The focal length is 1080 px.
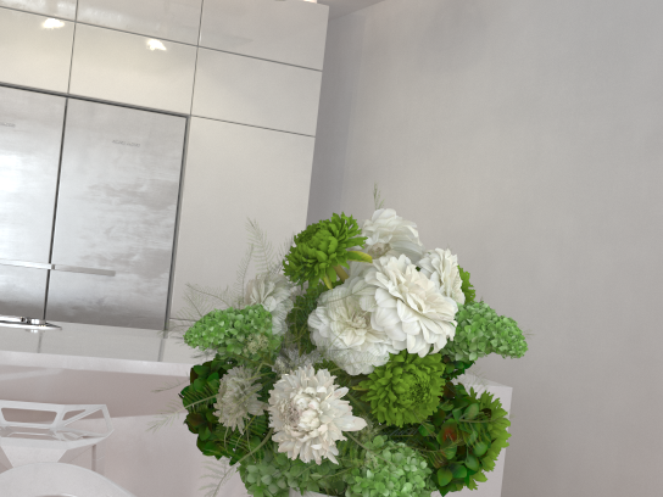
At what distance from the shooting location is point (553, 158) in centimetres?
403

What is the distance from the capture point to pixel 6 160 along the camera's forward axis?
14.6 ft

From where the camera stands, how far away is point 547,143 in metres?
4.07

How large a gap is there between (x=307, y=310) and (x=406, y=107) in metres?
4.08

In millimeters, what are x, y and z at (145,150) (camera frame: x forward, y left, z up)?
(4742, 820, 434)

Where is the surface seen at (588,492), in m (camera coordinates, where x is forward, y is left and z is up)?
(3.67, -0.85, -0.82)

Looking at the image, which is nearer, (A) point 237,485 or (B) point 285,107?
(A) point 237,485

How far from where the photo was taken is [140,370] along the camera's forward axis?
8.96 feet

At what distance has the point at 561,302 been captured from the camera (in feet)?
12.8

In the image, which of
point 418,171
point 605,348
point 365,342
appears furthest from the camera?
point 418,171

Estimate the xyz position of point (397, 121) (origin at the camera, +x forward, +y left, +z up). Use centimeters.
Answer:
(500, -30, 58)

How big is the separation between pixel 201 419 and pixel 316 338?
0.15 meters

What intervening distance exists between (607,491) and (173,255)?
217 centimetres

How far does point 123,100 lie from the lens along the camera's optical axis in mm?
4679

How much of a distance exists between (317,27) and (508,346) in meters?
4.29

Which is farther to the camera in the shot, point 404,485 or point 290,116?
point 290,116

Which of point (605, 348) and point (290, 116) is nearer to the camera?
point (605, 348)

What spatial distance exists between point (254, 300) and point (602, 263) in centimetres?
292

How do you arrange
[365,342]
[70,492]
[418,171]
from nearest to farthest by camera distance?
[365,342], [70,492], [418,171]

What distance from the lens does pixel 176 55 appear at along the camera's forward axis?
479 centimetres

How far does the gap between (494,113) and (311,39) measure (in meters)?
1.14

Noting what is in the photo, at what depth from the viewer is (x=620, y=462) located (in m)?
3.56

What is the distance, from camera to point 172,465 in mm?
2855
